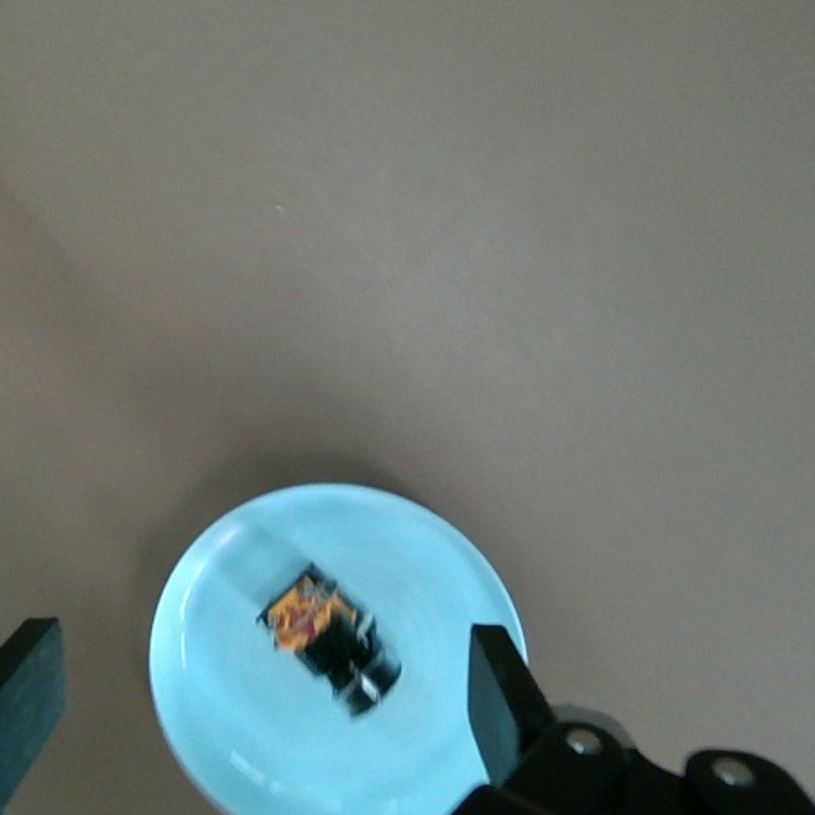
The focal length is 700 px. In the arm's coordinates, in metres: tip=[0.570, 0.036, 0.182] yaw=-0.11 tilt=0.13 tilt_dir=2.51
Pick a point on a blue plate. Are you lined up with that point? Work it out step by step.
Blue plate: at (260, 733)
Spot straight below the gripper: (333, 494)
Error right in the image ≈ -0.039 m
Error up in the image ≈ -0.121 m
Image right, in the arm's axes = (cos(yaw), sin(yaw)) = (cos(-0.11), sin(-0.11)) = (0.994, -0.110)
Image up, in the arm's axes = (-sin(yaw), cos(yaw)) = (0.110, 0.994)
Move = error right × image right + error up × image up = -0.039 × (0.994, -0.110) + (-0.121) × (0.110, 0.994) = (-0.052, -0.116) m
Goal = tip + move = (0.570, 0.036) + (-0.052, -0.116) = (0.518, -0.080) m
Distance to move = √((-0.052)² + (-0.116)²) = 0.127 m
Lined up (within 0.02 m)? 0.127 ≥ 0.02, so no
